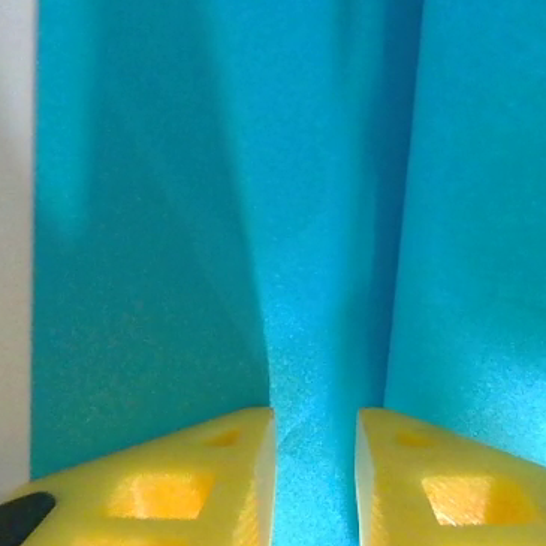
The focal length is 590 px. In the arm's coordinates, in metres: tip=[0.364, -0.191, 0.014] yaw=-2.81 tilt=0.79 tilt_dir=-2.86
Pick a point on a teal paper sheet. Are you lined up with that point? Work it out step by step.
Teal paper sheet: at (243, 145)
Going straight down, the gripper lands at: (297, 423)
Offset right in the picture ≈ -0.004 m
Offset up in the picture ≈ 0.048 m
Picture right, in the arm's axes = (cos(yaw), sin(yaw)) = (cos(-2.81), sin(-2.81)) = (-0.946, -0.326)
Picture up, in the arm's axes = (-sin(yaw), cos(yaw)) = (0.326, -0.946)
Move = offset right × picture right + offset up × picture up = -0.004 × (-0.946, -0.326) + 0.048 × (0.326, -0.946) = (0.019, -0.044) m
Goal = tip + move = (0.364, -0.191) + (0.019, -0.044) = (0.383, -0.235) m
Length of the move = √(0.019² + (-0.044)²) = 0.048 m
Lined up (within 0.02 m)? 0.048 ≥ 0.02, so no
